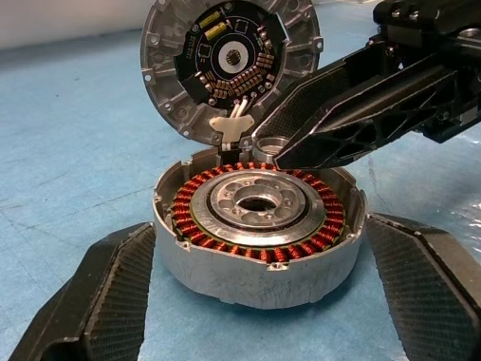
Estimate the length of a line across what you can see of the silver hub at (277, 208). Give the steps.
Real size ≈ 5.5 cm
Edges: (192, 208), (323, 208)
Size in pixels = 323 - 192 = 131 px
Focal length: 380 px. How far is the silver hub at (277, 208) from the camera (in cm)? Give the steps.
Distance from the camera = focal length × real size / size in pixels = 380 × 5.5 / 131 = 16.0 cm
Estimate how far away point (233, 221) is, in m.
0.15
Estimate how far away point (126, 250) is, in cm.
8.4
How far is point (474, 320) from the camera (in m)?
0.06
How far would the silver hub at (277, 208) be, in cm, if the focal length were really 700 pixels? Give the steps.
Distance from the camera = focal length × real size / size in pixels = 700 × 5.5 / 131 = 29.4 cm
